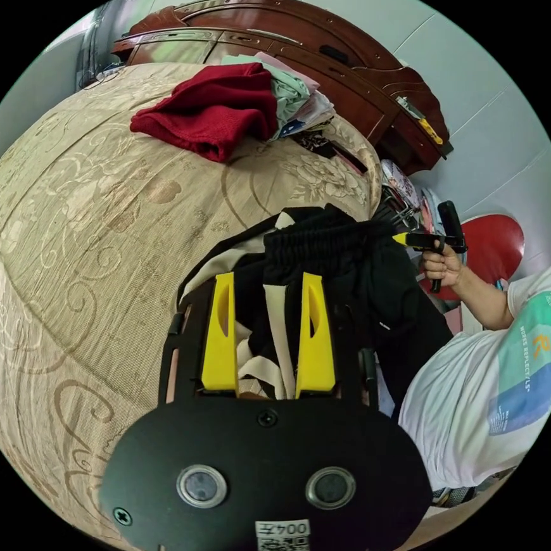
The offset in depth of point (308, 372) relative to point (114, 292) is -13 cm.
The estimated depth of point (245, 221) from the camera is 32 cm.
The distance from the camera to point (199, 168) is 32 cm.
